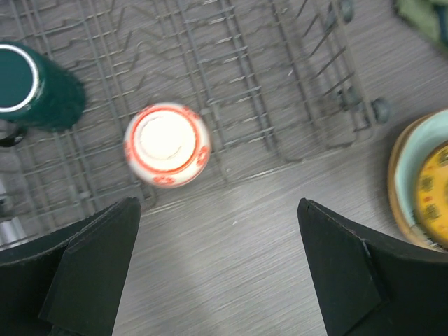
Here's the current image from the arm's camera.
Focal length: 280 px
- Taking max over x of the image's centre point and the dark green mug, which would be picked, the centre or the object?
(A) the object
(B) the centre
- B
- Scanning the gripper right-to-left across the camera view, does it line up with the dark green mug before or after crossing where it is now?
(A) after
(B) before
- A
